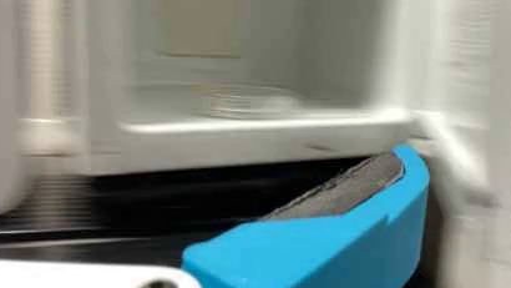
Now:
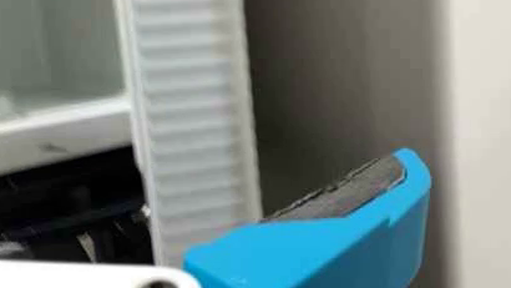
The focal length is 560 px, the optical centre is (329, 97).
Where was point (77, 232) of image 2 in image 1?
hidden
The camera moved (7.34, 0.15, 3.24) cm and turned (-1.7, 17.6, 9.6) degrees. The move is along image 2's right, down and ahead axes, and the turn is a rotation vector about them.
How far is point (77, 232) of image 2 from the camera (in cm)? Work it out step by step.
Match in image 1: hidden, so can't triangulate
Depth by eye ~ 45.2 cm
